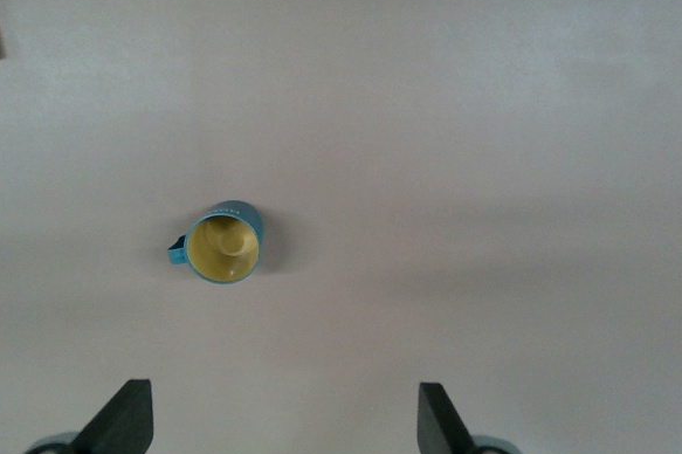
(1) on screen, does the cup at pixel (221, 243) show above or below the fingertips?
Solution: above
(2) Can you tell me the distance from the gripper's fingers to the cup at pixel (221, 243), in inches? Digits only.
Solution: 17
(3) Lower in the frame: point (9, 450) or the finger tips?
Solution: point (9, 450)
